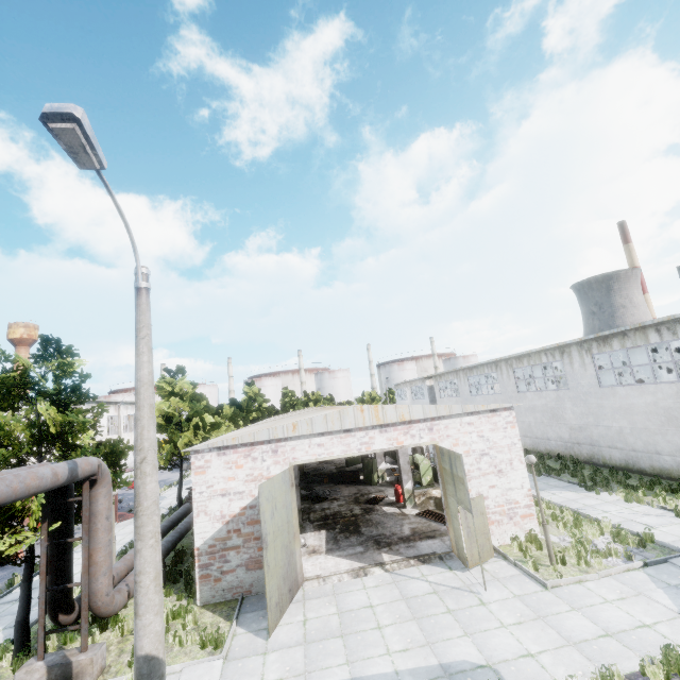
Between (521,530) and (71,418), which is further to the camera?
(521,530)

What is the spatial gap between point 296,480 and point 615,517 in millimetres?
13951

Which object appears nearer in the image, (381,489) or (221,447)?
(221,447)

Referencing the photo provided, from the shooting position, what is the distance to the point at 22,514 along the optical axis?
9.14m

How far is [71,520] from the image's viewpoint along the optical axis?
9.76 m

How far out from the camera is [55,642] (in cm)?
982

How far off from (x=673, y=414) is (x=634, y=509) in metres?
5.89

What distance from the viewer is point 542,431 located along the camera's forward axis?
86.1 feet

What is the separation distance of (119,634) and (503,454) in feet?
46.3

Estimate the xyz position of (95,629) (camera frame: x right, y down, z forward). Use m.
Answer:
(-7.14, 8.44, 9.91)

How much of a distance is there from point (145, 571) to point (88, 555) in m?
5.54

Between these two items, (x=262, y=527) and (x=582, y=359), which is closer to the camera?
(x=262, y=527)

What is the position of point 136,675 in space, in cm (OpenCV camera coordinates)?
(-310, 510, 518)

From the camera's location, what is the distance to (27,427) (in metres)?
9.85

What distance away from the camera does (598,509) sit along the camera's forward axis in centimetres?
1497

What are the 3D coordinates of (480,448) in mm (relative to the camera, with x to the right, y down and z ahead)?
(5551, 4294, 13406)

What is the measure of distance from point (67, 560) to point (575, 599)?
13997 mm

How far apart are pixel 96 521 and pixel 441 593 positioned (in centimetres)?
1028

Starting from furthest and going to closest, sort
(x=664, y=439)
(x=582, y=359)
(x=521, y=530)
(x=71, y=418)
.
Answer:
(x=582, y=359) → (x=664, y=439) → (x=521, y=530) → (x=71, y=418)

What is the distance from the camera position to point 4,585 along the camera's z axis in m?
14.8

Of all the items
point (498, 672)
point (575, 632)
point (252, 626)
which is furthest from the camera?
point (252, 626)

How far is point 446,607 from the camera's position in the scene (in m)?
9.58

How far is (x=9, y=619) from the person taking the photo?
11875 mm
